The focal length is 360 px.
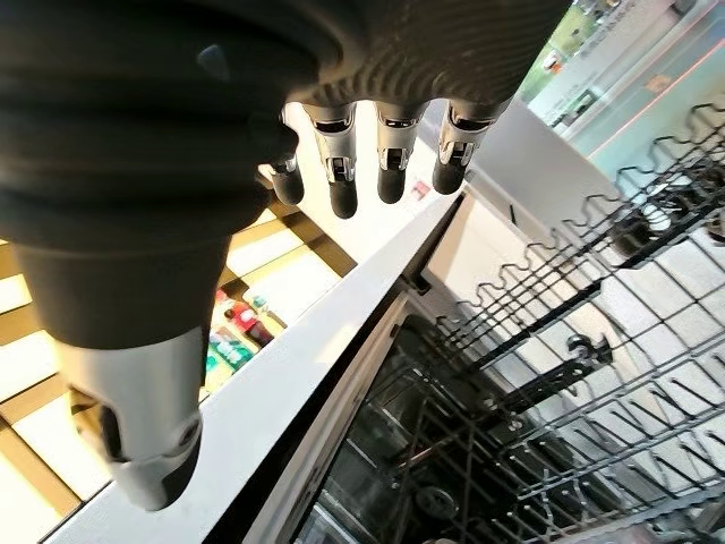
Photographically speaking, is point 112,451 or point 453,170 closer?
point 112,451

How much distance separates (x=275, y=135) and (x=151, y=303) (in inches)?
1.47

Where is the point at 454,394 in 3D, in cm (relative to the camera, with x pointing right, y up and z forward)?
(19.4, -18.7, 63.6)

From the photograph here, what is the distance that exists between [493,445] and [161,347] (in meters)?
0.65

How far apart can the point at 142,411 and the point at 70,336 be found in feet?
0.07

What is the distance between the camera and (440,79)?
0.09 m

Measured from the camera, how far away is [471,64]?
82 mm

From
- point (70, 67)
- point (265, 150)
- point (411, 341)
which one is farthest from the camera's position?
point (411, 341)

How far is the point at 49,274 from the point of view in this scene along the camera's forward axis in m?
0.06

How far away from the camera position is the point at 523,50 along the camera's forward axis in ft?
0.27

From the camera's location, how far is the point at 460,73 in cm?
8.5

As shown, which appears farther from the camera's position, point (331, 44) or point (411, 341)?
point (411, 341)

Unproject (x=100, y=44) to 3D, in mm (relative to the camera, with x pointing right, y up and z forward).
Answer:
(-30, 30, 43)

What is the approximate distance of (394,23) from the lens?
69 millimetres

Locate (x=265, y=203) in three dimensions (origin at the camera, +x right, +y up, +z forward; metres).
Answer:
(-0.016, 0.017, 0.072)

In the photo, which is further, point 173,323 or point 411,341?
point 411,341

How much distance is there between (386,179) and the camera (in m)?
0.19

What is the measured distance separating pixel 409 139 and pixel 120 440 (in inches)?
6.04

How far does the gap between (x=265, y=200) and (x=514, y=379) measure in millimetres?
619

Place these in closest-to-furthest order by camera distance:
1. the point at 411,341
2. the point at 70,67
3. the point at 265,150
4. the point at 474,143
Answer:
the point at 70,67 → the point at 265,150 → the point at 474,143 → the point at 411,341

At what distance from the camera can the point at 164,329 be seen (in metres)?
0.07

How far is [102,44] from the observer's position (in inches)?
1.70

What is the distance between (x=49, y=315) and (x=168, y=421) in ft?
0.10
